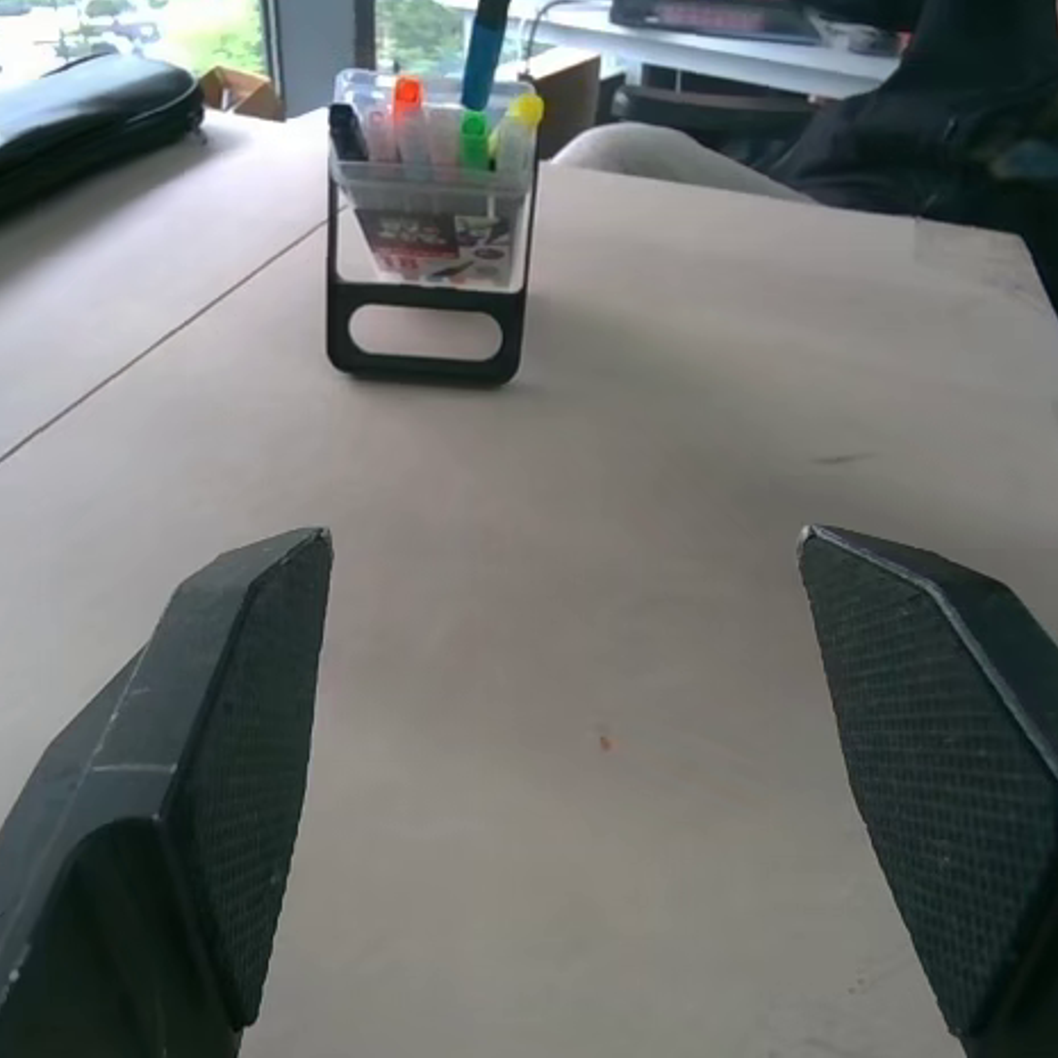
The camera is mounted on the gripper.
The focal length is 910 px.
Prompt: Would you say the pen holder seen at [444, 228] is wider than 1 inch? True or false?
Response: true

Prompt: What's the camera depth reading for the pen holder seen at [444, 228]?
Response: 13 inches from the camera.

